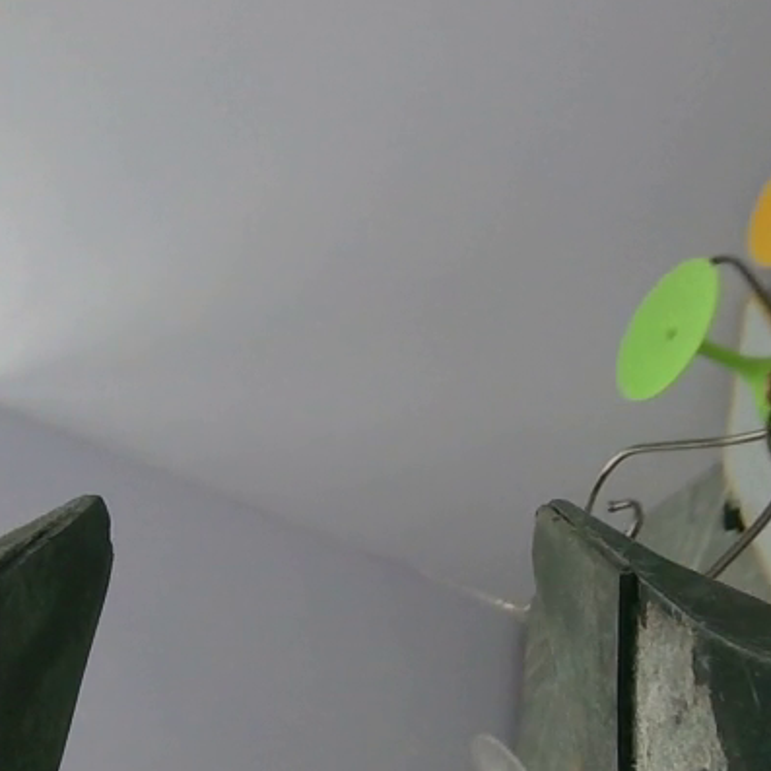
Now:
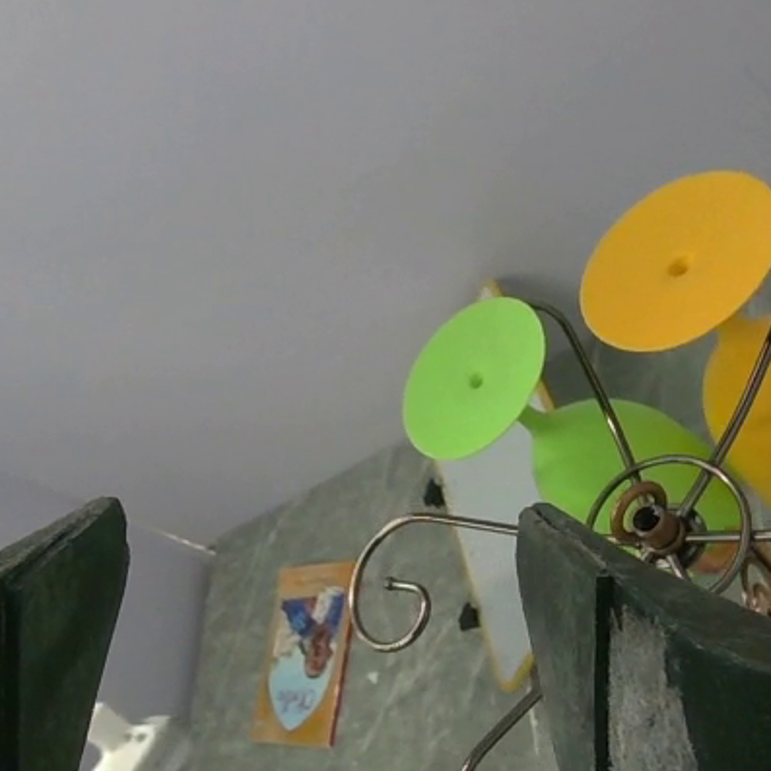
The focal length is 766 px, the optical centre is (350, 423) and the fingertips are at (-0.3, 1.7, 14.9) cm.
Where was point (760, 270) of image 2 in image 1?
out of view
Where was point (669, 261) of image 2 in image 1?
out of view
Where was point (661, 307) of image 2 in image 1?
out of view
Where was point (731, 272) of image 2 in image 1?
out of view
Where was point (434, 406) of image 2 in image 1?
[638, 363]
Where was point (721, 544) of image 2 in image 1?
out of view
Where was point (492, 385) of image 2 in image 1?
[682, 332]
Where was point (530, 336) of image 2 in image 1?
[708, 283]
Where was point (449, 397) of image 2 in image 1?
[650, 351]
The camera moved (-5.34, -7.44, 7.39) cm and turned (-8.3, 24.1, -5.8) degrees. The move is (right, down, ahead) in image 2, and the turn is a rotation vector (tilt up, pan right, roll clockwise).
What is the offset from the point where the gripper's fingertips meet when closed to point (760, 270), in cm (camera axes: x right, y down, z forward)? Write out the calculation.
Same point in image 1: out of view, so can't triangulate
Estimated depth ≈ 24.6 cm
Right of the camera ≈ 13.3 cm
Down from the camera ≈ -5.0 cm
From the fingertips = (right, down, depth) − fingertips = (13.3, -5.0, 24.6) − (-0.3, 1.7, 14.9) = (13.6, -6.7, 9.7) cm
If I closed now, would that point be between the fingertips? no
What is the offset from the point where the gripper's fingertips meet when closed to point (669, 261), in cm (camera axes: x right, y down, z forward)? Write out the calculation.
Same point in image 1: out of view, so can't triangulate
Estimated depth ≈ 27.9 cm
Right of the camera = (x − centre x) × depth / focal length = (669 − 350) × 27.9 / 766 = 11.6 cm
Down from the camera = (y − centre y) × depth / focal length = (261 − 423) × 27.9 / 766 = -5.9 cm
From the fingertips = (right, down, depth) − fingertips = (11.6, -5.9, 27.9) − (-0.3, 1.7, 14.9) = (11.9, -7.6, 13.0) cm
If I closed now, would that point be between the fingertips? no
